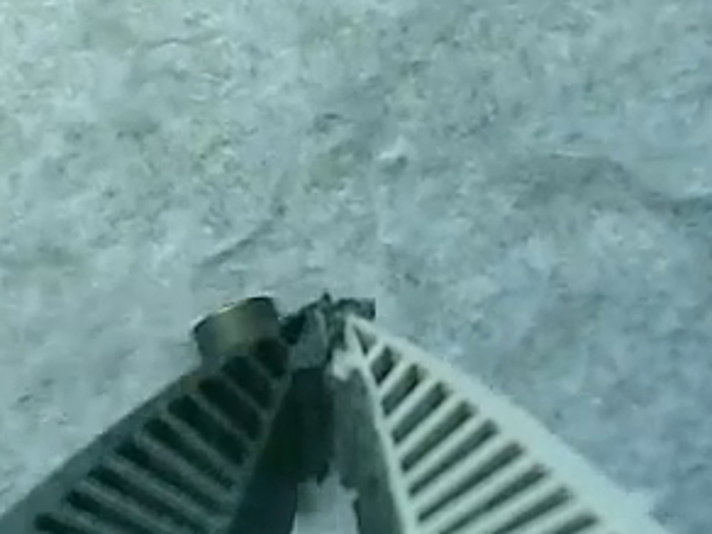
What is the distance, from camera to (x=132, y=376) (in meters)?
0.235

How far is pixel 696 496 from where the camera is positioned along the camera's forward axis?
210 mm

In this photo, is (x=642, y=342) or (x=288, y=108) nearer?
(x=642, y=342)

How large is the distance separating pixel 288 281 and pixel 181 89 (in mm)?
52

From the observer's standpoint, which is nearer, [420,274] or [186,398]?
[186,398]

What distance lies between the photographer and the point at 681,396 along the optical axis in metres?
0.214

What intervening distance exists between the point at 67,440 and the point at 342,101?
92mm

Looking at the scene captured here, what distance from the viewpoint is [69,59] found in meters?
0.254

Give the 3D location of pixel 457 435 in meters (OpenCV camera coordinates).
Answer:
(0.010, 0.016, 0.106)

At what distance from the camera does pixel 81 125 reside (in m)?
0.250

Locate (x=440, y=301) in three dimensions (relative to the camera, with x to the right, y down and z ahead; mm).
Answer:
(17, 7, 226)

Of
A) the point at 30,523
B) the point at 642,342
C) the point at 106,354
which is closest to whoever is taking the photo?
the point at 30,523

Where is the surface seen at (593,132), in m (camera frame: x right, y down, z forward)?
(0.049, -0.028, 0.226)

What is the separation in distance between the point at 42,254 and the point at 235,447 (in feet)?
0.486

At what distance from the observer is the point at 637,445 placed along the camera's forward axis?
21.3cm

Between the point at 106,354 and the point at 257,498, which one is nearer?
the point at 257,498

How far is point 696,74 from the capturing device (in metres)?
0.224

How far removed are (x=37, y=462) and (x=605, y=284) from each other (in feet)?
0.402

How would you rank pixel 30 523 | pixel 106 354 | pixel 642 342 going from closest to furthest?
pixel 30 523 → pixel 642 342 → pixel 106 354

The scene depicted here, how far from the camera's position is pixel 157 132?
9.66 inches

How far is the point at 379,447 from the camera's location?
0.358 ft

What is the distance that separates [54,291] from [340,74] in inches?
3.08

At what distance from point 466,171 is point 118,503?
14.5 cm
